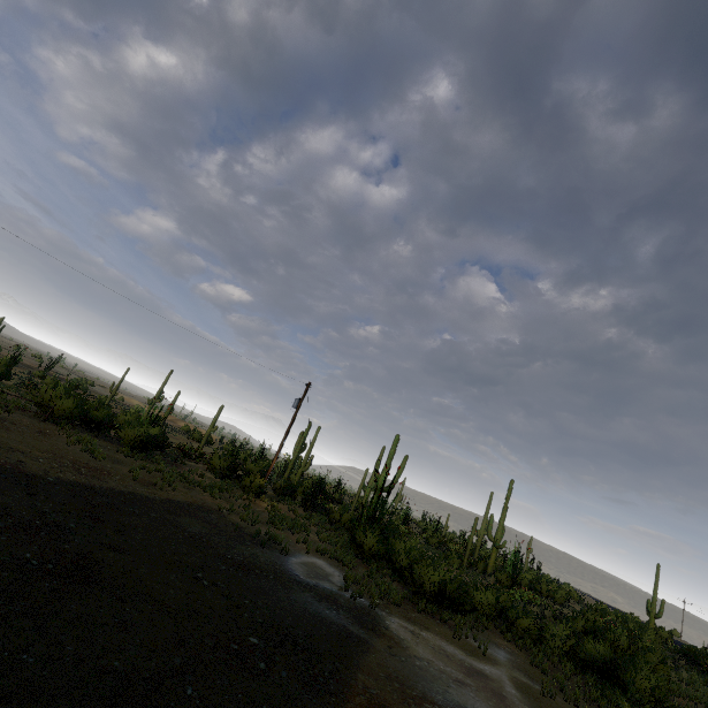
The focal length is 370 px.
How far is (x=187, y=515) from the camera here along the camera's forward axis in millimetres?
13065

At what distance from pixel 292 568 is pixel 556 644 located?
43.2 ft

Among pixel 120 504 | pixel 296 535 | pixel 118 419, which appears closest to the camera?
pixel 120 504

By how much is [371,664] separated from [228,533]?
7108mm

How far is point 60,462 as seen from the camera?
496 inches

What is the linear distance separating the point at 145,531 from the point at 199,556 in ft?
5.05

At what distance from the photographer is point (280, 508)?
22.1m

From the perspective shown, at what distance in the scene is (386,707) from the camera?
21.0ft

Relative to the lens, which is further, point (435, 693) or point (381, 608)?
point (381, 608)

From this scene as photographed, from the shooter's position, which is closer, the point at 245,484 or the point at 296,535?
the point at 296,535

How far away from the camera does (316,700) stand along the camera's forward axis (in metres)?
5.66

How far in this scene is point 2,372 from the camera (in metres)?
32.3

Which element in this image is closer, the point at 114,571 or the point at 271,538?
the point at 114,571

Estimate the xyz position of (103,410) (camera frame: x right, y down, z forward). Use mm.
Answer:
(-14175, 3231, 20843)

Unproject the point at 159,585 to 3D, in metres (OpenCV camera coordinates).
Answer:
(-3.68, 4.39, 7.00)

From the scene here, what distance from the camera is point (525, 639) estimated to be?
1630 cm

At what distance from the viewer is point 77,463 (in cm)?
1350

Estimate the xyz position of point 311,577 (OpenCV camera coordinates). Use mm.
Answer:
(-1413, 7416, 12254)

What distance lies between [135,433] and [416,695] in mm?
17892

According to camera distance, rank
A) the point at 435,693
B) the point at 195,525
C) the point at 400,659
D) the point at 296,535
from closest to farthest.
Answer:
1. the point at 435,693
2. the point at 400,659
3. the point at 195,525
4. the point at 296,535

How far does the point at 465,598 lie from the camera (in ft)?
53.8

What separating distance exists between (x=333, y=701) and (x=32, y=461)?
11045mm

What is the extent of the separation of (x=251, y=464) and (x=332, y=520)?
7.01 meters
